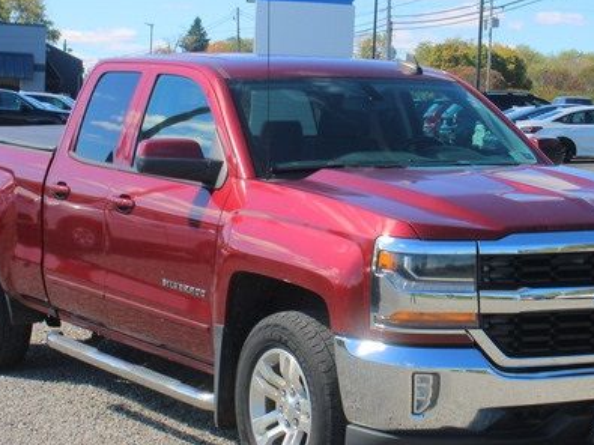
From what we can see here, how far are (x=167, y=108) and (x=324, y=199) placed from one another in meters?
1.53

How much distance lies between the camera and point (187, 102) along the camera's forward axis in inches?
252

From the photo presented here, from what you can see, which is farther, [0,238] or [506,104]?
[506,104]

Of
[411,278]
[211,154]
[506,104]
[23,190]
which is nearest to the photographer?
[411,278]

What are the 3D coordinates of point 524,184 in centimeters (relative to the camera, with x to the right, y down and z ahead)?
(98, -17, 555)

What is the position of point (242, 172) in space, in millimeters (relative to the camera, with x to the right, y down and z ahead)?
(-242, -225, 5791)

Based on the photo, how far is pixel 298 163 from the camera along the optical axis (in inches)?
234

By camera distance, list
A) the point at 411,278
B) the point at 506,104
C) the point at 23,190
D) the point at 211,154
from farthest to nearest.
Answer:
1. the point at 506,104
2. the point at 23,190
3. the point at 211,154
4. the point at 411,278

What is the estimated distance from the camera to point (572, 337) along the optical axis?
16.4 ft

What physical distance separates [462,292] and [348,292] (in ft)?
1.46

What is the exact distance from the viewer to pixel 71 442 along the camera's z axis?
6.30m

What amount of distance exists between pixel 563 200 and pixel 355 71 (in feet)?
5.79

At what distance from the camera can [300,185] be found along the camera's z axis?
5.57m

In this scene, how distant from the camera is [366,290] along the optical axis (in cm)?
492

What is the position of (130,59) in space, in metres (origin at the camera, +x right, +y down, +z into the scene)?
(-0.90, -0.88, 7.02)

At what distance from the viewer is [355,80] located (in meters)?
6.54

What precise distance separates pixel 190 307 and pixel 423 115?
1574 mm

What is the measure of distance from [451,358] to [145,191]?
6.81ft

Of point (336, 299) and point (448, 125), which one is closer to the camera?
point (336, 299)

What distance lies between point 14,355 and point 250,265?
2.91 metres

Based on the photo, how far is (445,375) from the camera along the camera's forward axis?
481cm

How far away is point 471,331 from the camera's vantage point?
485 centimetres

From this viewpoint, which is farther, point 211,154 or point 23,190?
point 23,190
